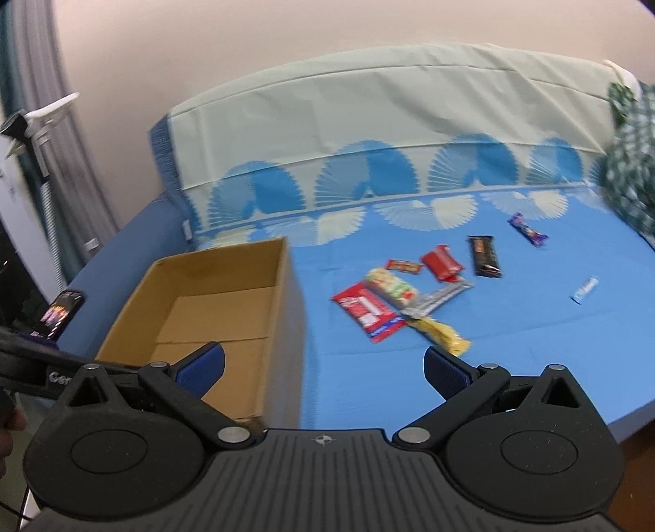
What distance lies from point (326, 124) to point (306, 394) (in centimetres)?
62.3

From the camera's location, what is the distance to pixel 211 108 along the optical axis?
69.8cm

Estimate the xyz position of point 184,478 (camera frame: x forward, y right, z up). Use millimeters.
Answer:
(41, -25, -36)

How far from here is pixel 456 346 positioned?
0.395 metres

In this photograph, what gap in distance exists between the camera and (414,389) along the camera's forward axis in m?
0.388

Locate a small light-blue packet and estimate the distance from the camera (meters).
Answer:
[585, 289], 0.431 meters

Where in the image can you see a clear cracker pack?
(393, 286)

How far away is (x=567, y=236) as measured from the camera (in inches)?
21.97

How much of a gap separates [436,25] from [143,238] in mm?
988

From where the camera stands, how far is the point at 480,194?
74.5 cm

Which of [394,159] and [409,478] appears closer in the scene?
[409,478]

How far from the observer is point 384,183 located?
2.522 ft

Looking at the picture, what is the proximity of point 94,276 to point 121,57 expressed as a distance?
2.659ft

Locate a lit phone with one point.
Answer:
(59, 312)

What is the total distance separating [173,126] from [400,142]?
62.5cm

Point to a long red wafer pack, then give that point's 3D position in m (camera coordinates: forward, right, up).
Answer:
(368, 312), at (0.517, 0.073, -0.066)

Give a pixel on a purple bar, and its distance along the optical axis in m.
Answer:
(528,231), 0.583 m

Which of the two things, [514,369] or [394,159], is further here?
[394,159]

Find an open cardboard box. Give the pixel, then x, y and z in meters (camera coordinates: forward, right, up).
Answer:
[213, 302], at (0.584, -0.223, -0.057)

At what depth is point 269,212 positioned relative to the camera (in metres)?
0.815

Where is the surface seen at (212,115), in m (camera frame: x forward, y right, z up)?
(0.706, -0.304, 0.426)

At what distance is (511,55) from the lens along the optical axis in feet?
1.892

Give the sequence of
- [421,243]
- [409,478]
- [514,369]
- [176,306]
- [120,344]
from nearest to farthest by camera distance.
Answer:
[409,478]
[514,369]
[120,344]
[176,306]
[421,243]
